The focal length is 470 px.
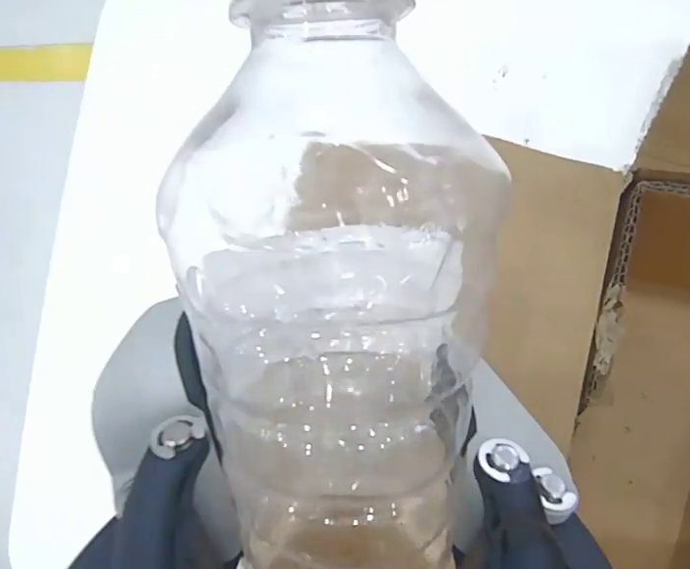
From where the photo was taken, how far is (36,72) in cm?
125.5

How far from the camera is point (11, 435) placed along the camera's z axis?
3.619 feet

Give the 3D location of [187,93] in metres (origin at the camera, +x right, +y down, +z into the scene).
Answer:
(-0.136, -0.165, 0.419)

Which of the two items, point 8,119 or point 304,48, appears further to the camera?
point 8,119

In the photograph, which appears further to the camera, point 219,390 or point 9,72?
point 9,72

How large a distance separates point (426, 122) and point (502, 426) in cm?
6.3

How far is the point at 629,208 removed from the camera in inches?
7.37

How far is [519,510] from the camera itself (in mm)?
76

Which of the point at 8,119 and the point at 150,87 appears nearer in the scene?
the point at 150,87

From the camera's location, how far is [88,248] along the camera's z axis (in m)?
0.42

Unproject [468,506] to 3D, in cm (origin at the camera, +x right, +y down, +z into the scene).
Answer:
(2.5, 4.5, 9.0)

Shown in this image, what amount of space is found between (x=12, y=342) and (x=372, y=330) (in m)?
1.37

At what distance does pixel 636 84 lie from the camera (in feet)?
1.12

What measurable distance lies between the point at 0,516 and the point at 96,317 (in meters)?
1.09

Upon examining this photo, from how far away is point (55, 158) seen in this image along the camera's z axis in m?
1.20

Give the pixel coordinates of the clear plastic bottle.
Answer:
[333, 292]

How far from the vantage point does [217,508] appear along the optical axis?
0.09m

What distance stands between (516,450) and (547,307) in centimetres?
10.2
